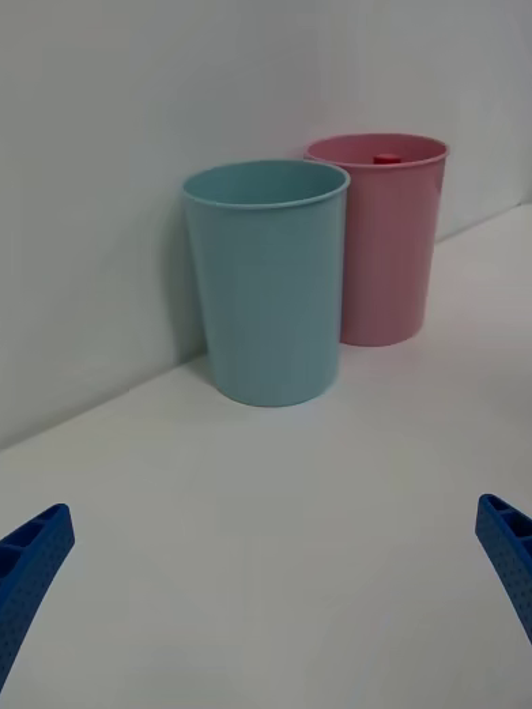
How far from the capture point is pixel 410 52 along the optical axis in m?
0.696

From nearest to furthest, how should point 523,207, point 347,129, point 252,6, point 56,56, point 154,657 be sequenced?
point 154,657
point 56,56
point 252,6
point 347,129
point 523,207

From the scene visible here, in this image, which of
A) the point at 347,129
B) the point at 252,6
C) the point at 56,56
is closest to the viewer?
the point at 56,56

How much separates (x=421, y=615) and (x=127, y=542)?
0.782 ft

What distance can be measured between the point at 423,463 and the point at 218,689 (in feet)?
0.858

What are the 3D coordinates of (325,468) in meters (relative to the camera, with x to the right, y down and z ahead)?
(0.056, 0.107, 0.498)

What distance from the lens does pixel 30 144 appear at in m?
0.465

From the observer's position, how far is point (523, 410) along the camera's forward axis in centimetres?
54.1

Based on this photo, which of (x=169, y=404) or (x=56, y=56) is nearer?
(x=56, y=56)

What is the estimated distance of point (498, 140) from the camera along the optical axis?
0.908 meters

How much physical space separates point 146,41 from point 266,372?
328 millimetres

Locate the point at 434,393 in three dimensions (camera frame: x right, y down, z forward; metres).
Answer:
(0.185, 0.043, 0.582)

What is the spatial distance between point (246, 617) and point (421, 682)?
0.401ft

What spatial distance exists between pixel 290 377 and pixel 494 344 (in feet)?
0.902

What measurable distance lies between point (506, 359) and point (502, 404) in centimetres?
9.4

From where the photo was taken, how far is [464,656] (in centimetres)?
32.9

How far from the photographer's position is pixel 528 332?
67.2 cm

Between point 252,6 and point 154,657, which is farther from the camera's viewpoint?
point 252,6

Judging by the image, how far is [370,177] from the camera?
555mm

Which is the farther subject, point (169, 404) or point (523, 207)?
point (523, 207)

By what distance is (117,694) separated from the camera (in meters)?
0.337

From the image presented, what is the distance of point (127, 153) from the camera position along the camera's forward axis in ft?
1.701

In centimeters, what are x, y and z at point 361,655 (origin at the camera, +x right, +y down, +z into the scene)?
(6.2, 19.5, 33.8)
